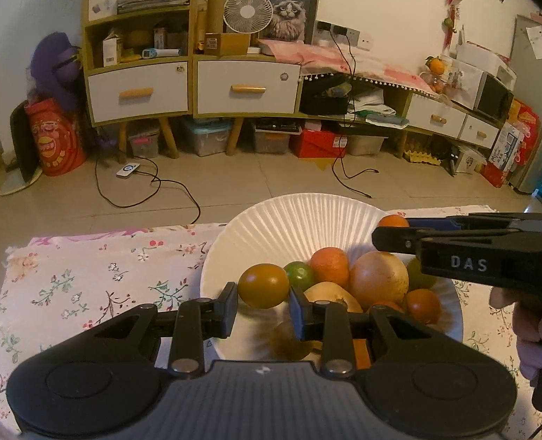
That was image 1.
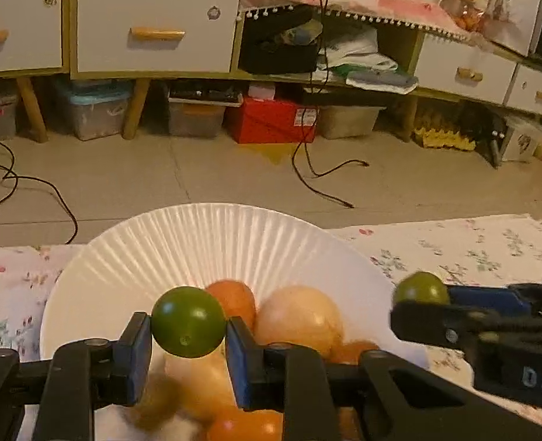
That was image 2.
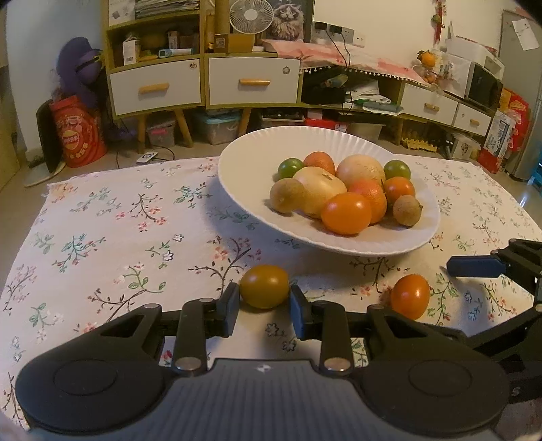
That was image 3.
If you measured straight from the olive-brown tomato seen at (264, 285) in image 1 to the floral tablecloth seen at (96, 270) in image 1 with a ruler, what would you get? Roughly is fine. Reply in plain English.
Estimated: 16cm.
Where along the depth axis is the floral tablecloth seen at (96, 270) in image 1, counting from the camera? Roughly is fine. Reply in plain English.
That's 20cm.
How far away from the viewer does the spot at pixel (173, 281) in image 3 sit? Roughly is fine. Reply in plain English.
Maybe 17cm.
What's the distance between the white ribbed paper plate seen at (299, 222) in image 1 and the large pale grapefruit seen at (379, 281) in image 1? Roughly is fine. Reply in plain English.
The distance is about 9cm.
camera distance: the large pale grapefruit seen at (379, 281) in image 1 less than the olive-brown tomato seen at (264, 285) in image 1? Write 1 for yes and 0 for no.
0
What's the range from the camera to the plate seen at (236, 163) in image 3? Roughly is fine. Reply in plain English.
I'd estimate 23cm.
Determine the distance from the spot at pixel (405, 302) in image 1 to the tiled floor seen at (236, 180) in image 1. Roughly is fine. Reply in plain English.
approx 79cm
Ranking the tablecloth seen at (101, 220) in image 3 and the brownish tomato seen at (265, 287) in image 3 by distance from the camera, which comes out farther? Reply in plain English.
The more distant is the tablecloth.
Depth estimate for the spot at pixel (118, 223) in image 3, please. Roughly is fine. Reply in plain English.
Around 21cm.
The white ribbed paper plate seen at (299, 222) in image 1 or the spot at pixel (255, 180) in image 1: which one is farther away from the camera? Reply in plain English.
The spot at pixel (255, 180) in image 1 is deeper.
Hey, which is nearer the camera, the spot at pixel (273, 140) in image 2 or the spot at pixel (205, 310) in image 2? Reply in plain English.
Looks like the spot at pixel (205, 310) in image 2.
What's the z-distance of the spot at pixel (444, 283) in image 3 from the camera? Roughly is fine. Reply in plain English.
17cm or so.
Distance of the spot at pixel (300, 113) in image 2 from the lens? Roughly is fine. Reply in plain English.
I'd estimate 114cm.
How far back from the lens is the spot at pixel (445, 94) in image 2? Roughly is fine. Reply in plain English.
Roughly 125cm from the viewpoint.
